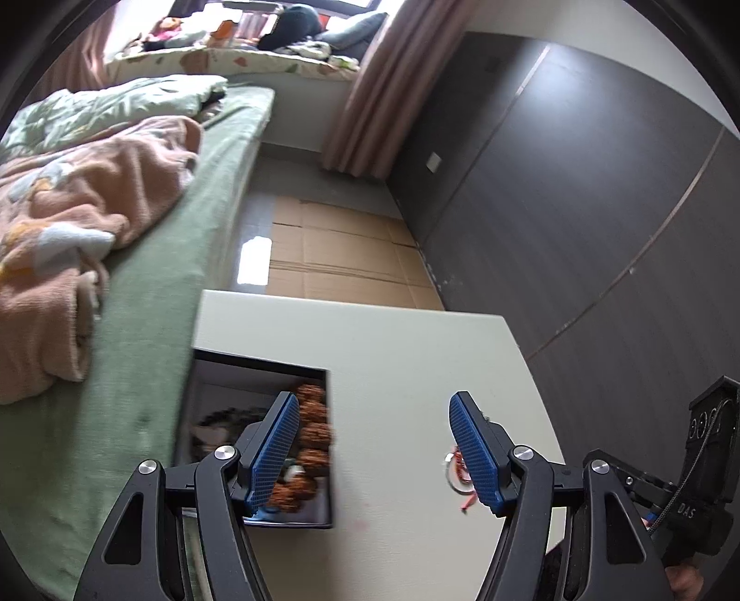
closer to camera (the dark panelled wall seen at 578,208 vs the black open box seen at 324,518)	The black open box
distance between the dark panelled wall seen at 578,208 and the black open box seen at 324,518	0.863 m
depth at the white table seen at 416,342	0.342 m
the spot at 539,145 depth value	0.679 m
